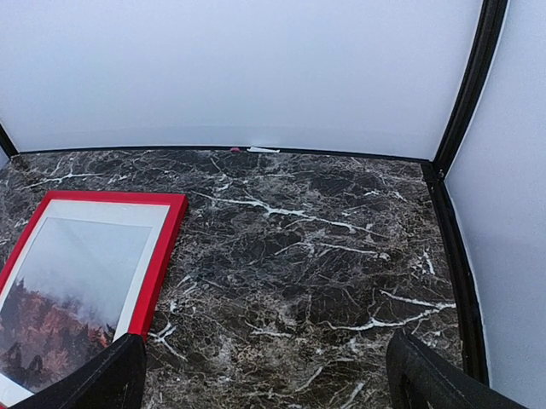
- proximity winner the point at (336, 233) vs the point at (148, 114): point at (336, 233)
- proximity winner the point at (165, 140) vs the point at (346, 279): point at (346, 279)
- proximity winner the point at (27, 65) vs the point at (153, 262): point at (153, 262)
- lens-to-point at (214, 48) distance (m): 0.45
